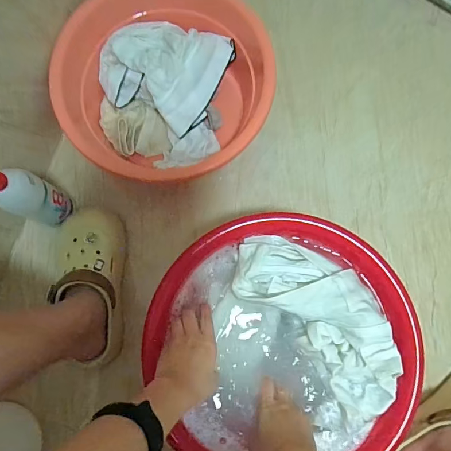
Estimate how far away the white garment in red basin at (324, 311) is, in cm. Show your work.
Edge pixels: (245, 238), (394, 401)
Actual size ≈ 30.0 cm
Size in pixels = √((394 - 245)² + (401 - 238)²) = 221 px
Focal length ≈ 370 px
Distance = focal length · actual size / size in pixels = 370 · 30.0 / 221 = 50.2 cm
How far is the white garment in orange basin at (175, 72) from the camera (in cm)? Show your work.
Edge pixels: (107, 39), (215, 93)
Actual size ≈ 20.0 cm
Size in pixels = √((215 - 107)² + (93 - 39)²) = 121 px
Distance = focal length · actual size / size in pixels = 370 · 20.0 / 121 = 61.2 cm
